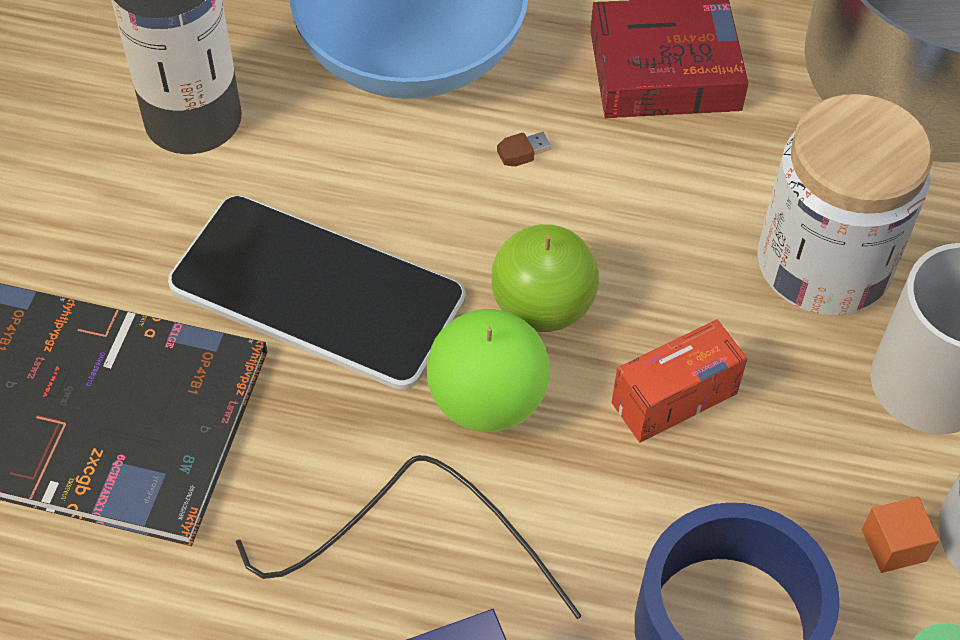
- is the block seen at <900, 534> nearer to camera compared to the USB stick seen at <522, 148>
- yes
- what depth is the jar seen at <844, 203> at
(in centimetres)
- 78.7cm
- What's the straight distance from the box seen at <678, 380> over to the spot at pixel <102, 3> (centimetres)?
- 46.6cm
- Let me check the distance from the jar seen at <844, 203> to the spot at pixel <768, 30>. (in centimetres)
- 24.1cm
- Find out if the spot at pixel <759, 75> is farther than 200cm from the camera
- no
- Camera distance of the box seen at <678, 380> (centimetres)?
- 80.0cm
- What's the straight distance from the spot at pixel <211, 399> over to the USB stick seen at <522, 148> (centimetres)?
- 24.5cm
